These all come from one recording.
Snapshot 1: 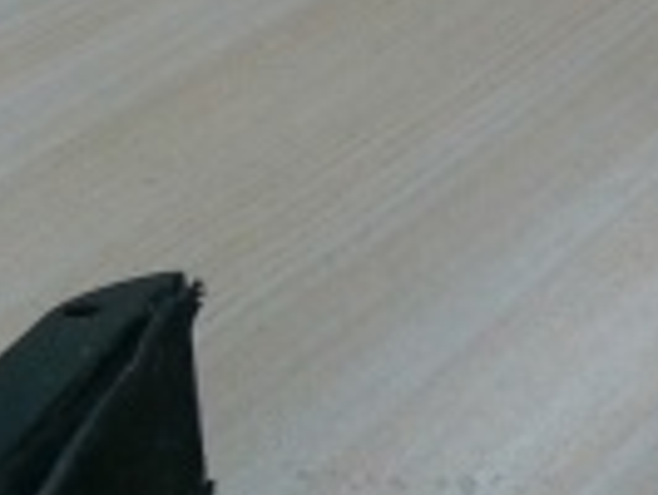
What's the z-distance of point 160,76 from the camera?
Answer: 21.1 centimetres
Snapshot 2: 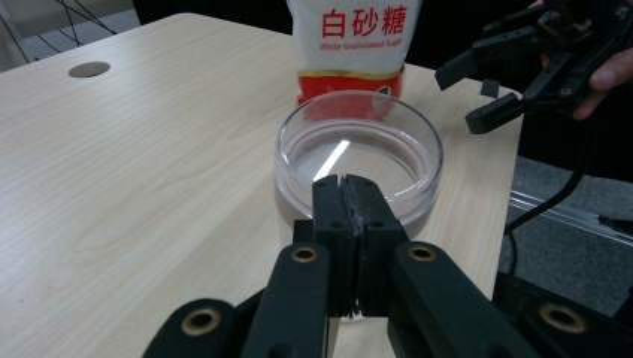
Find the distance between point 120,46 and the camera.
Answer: 47.8 centimetres
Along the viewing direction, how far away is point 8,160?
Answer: 28.8 centimetres
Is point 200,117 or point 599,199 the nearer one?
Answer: Point 200,117
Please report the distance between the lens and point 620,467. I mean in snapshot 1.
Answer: 15.4 centimetres
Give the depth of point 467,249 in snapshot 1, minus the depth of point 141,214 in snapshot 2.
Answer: -7.1 centimetres
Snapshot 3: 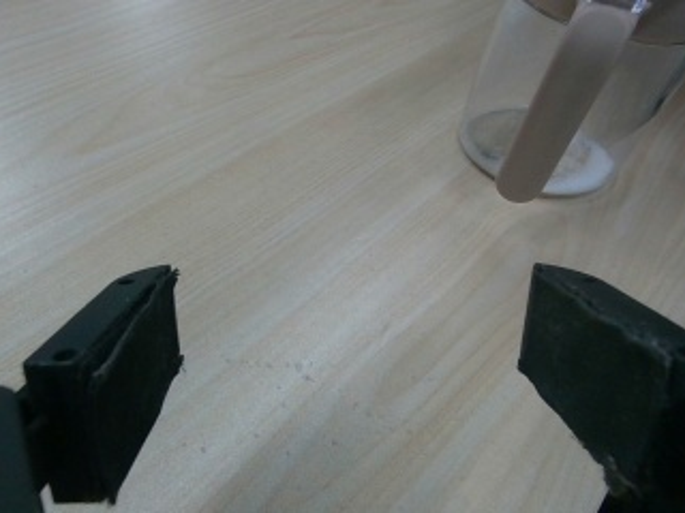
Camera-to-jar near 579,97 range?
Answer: 15.6 centimetres
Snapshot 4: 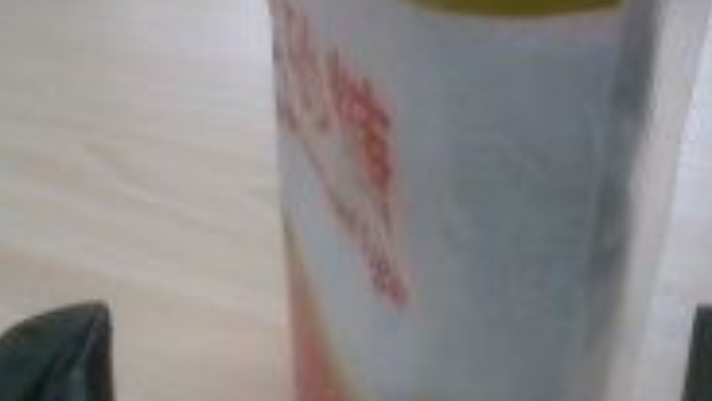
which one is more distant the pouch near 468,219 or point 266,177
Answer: Point 266,177
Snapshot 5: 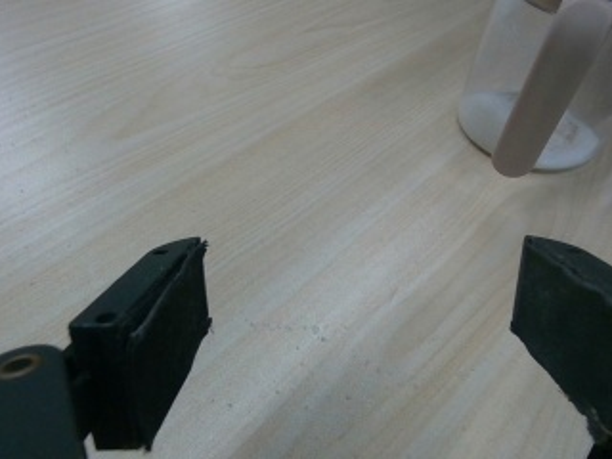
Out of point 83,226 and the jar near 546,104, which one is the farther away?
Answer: Point 83,226
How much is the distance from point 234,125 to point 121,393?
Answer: 18.5 centimetres
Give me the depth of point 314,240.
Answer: 18.2 centimetres
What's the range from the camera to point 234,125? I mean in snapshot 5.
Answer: 23.0 centimetres
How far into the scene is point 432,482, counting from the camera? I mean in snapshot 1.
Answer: 15.5 centimetres
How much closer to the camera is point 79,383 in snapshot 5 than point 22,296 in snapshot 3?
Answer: 9.7 centimetres
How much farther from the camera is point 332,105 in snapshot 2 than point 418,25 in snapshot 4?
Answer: 8.1 centimetres
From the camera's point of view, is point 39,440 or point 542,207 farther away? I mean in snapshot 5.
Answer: Point 542,207
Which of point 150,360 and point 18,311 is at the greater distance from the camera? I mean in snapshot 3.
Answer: Point 18,311
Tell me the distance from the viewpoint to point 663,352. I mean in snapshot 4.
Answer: 24.2 centimetres
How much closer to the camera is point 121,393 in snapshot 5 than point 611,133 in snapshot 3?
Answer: 13.5 centimetres
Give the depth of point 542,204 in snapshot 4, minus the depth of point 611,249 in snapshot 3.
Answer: -11.5 centimetres
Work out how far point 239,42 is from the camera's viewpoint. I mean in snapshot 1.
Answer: 21.6 centimetres
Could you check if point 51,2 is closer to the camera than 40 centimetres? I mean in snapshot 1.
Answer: Yep
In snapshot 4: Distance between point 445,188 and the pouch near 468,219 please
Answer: 0.5 centimetres
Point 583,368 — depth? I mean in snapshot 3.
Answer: 8.2 centimetres
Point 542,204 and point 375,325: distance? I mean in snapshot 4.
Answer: 4.1 centimetres
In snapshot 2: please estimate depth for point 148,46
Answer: 48.2 centimetres
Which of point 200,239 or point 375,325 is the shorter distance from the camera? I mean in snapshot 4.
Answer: Point 375,325
